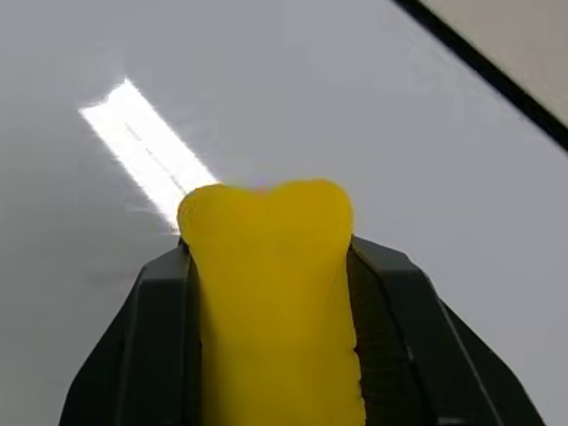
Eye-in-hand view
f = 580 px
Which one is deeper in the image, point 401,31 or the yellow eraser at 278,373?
Point 401,31.
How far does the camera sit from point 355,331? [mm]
Around 89 mm.
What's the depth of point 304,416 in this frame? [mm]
Around 82 mm.
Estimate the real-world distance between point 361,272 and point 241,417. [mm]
Around 27 mm.
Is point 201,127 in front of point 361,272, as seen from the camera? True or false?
False.
